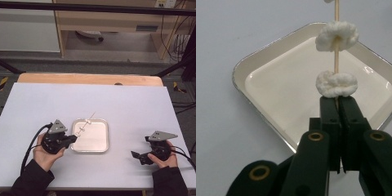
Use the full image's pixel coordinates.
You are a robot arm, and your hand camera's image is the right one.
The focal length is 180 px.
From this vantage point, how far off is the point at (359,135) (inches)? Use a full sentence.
The z-distance from the camera to the point at (359,135) is 2.8 in.
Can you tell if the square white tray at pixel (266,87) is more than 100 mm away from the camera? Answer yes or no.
Yes
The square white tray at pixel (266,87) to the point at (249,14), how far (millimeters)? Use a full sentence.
distance from the square white tray at pixel (266,87) to the point at (249,14) is roughly 139 mm
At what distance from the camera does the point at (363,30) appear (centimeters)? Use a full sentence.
From the lens, the point at (363,30) is about 26.0 cm away.
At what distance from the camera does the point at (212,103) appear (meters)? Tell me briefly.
The depth of the point at (212,103) is 0.192 m.
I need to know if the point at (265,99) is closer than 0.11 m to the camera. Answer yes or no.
No
